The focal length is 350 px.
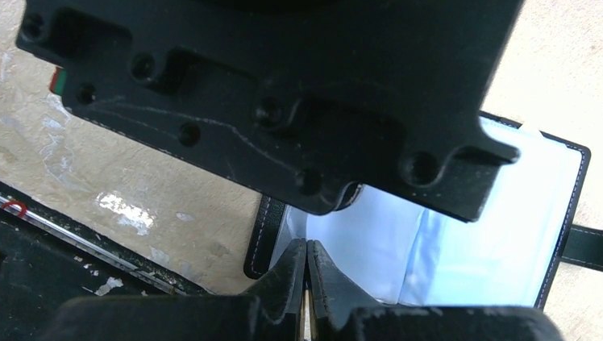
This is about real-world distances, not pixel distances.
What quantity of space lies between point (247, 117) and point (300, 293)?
49 millimetres

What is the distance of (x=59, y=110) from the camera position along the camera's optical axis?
144 millimetres

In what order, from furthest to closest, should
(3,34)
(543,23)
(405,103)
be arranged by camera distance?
1. (543,23)
2. (3,34)
3. (405,103)

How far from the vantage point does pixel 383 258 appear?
16.5 cm

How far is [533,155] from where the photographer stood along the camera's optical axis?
0.18 meters

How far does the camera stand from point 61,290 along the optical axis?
14.4cm

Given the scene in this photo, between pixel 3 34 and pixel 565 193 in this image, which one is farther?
pixel 565 193

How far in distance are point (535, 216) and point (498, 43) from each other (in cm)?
17.6

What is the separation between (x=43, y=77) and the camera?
142mm

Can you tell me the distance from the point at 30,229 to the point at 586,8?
283 millimetres

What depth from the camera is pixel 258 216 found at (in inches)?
6.25

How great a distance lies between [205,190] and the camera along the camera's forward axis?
15.5 centimetres

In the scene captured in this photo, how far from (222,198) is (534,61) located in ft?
0.56

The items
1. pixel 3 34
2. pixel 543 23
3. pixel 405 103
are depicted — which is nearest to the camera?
pixel 405 103

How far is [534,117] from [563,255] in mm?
77

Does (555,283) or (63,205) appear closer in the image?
(63,205)

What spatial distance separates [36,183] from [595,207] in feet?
0.91

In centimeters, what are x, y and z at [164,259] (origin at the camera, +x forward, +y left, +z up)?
(15.4, 6.0, -3.9)

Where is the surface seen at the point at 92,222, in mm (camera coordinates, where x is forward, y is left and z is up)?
(148, 88, -22)

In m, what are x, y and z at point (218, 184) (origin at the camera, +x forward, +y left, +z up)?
(0.156, 0.036, -0.006)

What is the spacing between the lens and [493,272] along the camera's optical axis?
0.580 feet

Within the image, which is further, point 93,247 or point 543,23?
point 543,23

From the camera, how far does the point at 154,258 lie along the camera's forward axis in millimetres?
153
